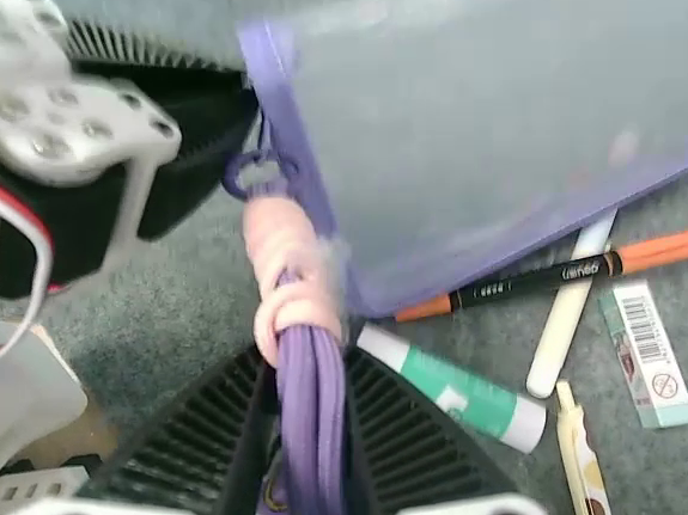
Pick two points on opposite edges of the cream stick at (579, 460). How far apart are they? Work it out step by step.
True span ≈ 1.3 cm
Endpoints: (564, 464), (596, 456)
Span in pixels = √((596 − 564)² + (464 − 456)²) = 33 px
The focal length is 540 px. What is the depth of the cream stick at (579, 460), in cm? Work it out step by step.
Distance from the camera = focal length × true span ÷ span in pixels = 540 × 1.3 ÷ 33 = 21.3 cm
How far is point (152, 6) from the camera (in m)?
0.323
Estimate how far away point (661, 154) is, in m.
0.277
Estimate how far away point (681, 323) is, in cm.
25.1
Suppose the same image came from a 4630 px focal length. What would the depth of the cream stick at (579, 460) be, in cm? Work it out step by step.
Distance from the camera = focal length × true span ÷ span in pixels = 4630 × 1.3 ÷ 33 = 182.4 cm
